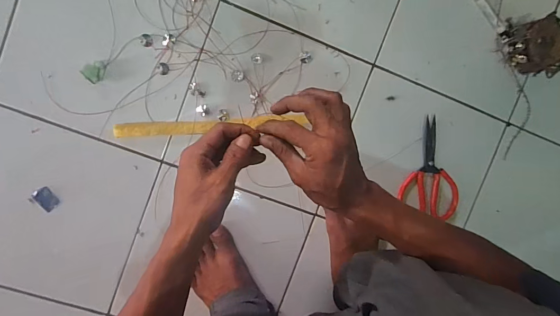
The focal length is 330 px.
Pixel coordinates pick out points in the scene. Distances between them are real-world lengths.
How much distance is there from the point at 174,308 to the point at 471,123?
60.6 centimetres

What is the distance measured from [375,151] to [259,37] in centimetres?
29.7

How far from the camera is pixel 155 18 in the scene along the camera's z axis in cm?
56.5

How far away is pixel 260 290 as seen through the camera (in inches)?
24.26

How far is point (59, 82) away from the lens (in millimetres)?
554

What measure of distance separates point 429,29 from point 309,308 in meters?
0.564

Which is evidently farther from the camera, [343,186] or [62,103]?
[62,103]

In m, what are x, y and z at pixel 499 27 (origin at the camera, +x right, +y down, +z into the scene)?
(0.408, -0.243, 0.618)

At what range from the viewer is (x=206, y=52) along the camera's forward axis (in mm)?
578

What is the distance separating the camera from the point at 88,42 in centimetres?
55.2

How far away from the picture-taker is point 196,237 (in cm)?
34.7

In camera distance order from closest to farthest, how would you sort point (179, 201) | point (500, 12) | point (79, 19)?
1. point (179, 201)
2. point (79, 19)
3. point (500, 12)

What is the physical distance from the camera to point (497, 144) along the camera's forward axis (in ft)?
2.146

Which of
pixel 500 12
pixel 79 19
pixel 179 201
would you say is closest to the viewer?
pixel 179 201

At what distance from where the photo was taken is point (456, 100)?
63.4 centimetres

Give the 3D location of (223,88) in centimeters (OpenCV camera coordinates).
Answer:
(-10.1, -12.2, 58.8)

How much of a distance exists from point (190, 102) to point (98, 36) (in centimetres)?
18.3

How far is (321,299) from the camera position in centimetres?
61.6

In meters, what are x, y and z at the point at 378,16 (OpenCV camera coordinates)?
(0.180, -0.258, 0.605)

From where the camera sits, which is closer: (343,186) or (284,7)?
(343,186)

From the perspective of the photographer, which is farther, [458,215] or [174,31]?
[458,215]

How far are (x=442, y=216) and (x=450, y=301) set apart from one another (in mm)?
412

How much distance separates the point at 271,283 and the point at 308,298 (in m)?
0.075
